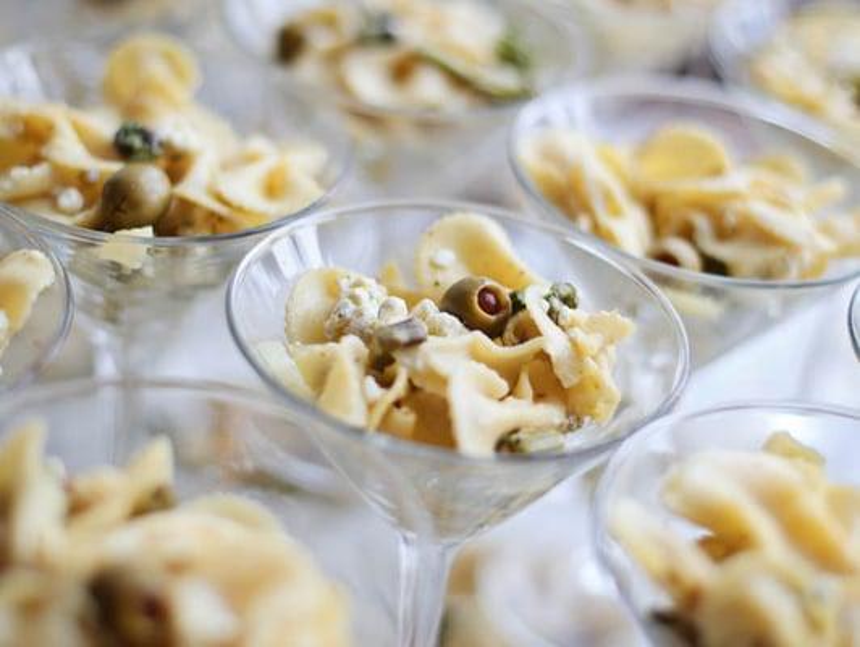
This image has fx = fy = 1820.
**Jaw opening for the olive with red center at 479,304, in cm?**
1.7 cm.

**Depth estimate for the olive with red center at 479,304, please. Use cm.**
44.0 cm.

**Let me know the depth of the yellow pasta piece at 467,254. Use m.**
0.463 m.

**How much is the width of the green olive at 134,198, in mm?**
16 mm.

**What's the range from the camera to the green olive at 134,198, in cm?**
46.8 cm.

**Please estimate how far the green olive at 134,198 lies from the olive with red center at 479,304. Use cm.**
9.6 cm.

